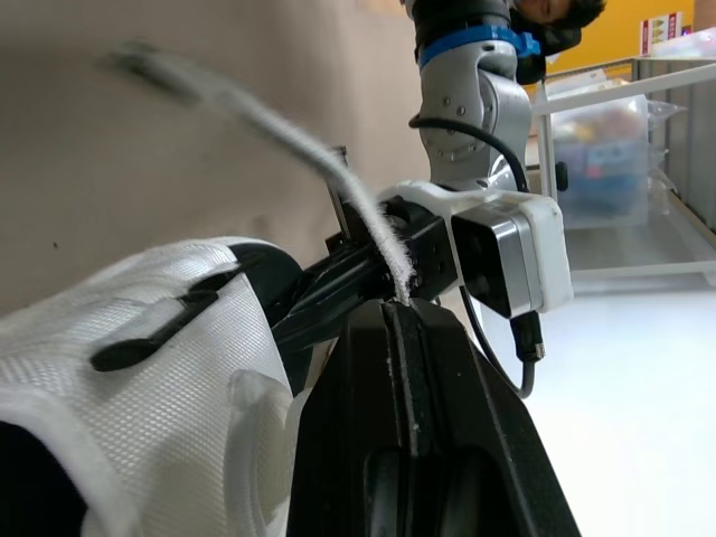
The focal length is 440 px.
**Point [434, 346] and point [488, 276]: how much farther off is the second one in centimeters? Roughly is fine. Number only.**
10

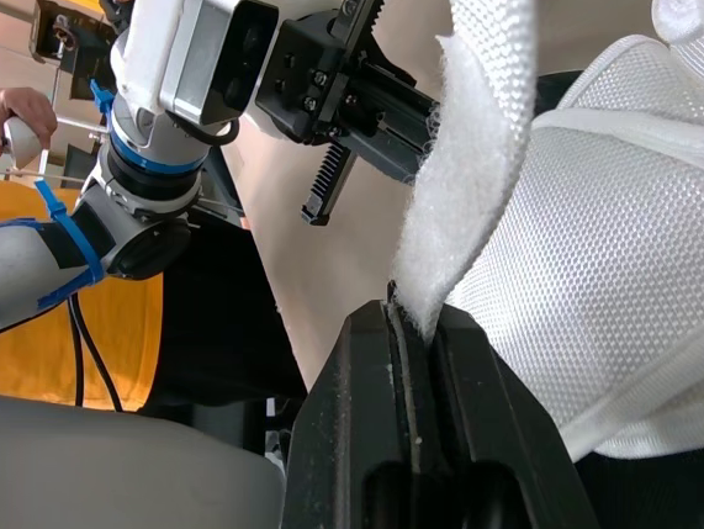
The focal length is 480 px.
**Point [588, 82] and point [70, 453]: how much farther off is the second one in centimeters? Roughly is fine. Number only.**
10

